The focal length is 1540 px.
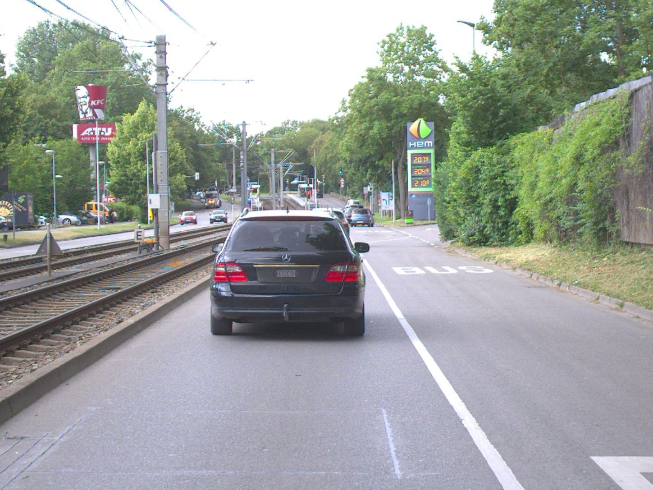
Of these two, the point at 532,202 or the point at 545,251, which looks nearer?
the point at 545,251

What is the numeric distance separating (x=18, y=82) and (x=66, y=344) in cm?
6250

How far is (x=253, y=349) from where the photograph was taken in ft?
53.8

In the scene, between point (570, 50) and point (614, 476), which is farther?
point (570, 50)

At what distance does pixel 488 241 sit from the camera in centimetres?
5068

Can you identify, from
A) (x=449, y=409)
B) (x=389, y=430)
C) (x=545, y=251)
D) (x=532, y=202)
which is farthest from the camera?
(x=532, y=202)

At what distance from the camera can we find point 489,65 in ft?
168

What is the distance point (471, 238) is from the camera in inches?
2114

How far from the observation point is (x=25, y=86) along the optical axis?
7660cm

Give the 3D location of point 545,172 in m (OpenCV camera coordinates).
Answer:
(5.53, -1.82, 39.00)

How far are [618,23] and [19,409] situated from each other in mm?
38361

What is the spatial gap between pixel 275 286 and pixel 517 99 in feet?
110

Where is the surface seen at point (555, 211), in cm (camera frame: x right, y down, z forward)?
(562, -82, 3782)

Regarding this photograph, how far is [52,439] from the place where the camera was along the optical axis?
9.98 metres

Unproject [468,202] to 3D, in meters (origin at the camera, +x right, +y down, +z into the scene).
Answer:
(4.82, -1.43, 52.19)

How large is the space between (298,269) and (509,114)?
3444 cm

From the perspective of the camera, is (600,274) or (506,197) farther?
(506,197)

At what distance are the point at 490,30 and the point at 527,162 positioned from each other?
20.4 ft

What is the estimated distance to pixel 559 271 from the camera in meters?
31.9

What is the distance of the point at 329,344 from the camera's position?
16.9 meters

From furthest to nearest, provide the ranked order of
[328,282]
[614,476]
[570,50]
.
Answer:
1. [570,50]
2. [328,282]
3. [614,476]

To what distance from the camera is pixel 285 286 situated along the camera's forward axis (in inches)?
650

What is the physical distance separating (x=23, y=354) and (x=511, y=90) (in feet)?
122
